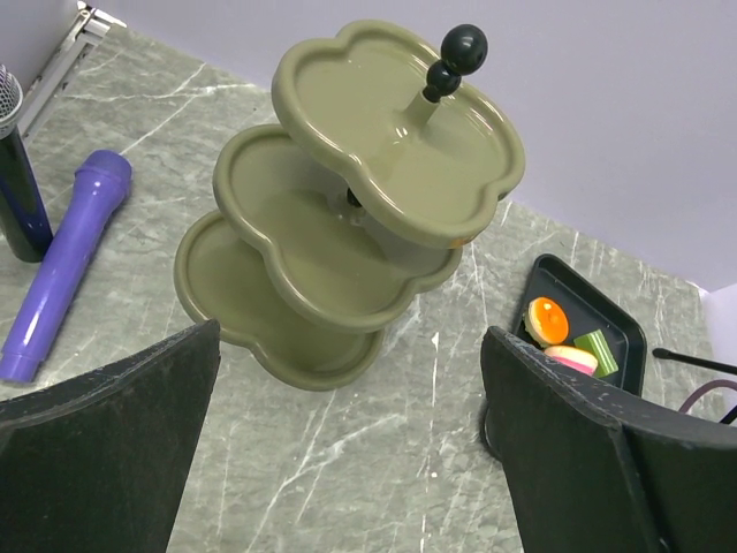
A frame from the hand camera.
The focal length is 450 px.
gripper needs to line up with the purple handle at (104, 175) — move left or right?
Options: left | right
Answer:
left
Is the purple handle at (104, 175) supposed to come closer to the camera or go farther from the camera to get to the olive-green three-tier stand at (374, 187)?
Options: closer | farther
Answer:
closer
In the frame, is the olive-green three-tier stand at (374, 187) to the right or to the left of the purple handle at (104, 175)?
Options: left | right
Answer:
right
